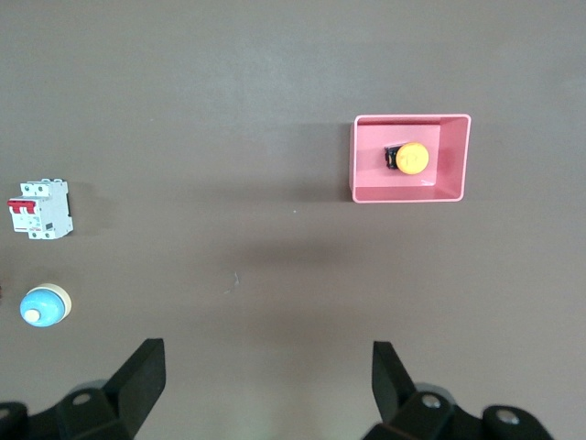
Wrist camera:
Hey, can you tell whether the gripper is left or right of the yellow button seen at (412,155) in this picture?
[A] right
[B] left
B
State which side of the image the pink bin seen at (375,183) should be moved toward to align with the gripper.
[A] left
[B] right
A
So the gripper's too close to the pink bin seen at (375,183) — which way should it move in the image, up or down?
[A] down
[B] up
A
